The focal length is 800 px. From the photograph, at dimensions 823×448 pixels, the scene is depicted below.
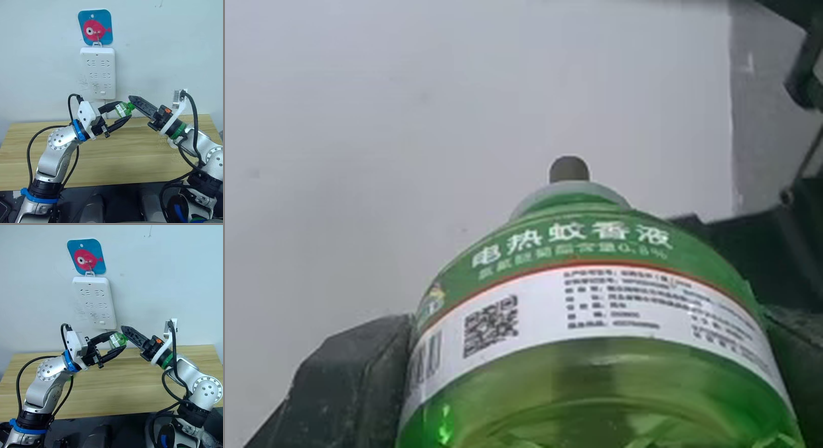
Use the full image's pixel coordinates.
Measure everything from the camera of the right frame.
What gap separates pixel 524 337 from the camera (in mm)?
71

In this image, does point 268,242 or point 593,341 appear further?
point 268,242

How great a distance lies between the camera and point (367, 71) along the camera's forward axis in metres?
0.282

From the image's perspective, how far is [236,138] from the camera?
0.231 metres

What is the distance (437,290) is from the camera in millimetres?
86

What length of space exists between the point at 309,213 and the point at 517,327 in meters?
0.197

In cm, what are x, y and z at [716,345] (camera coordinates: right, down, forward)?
(1.7, 1.1, 7.2)

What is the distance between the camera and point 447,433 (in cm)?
7.1

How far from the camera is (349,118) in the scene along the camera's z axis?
0.273 metres

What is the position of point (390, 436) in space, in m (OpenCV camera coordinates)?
(-0.013, 0.020, 0.076)

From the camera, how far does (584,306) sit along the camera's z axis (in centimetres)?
7.2

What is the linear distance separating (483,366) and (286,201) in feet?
0.630

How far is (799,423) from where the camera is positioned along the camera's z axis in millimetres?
81

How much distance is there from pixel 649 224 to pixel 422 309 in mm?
26

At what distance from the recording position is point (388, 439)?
0.249ft

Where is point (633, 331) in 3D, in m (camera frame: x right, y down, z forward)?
(0.009, 0.009, 0.069)

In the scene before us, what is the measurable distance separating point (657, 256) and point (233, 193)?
0.588ft

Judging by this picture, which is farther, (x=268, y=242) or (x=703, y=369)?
(x=268, y=242)
